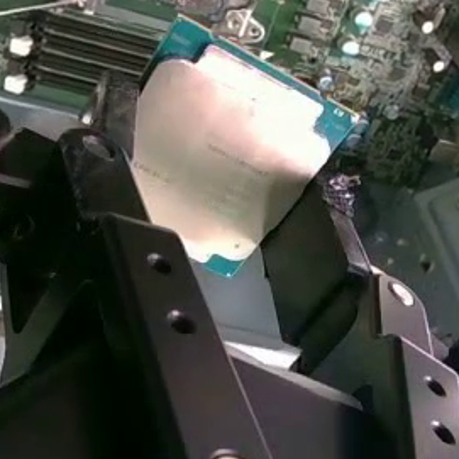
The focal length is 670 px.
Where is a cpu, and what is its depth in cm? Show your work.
Pixel: (222, 151)
Edges: (135, 104), (295, 199)
Apparent size = sqrt((295 - 135)**2 + (199 - 104)**2) = 186 px
Physical size ~ 4.0 cm
Depth = focal length * physical size / apparent size = 670 * 4.0 / 186 = 14.4 cm
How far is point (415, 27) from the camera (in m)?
0.318
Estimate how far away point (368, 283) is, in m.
0.122
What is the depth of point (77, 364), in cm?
7.6
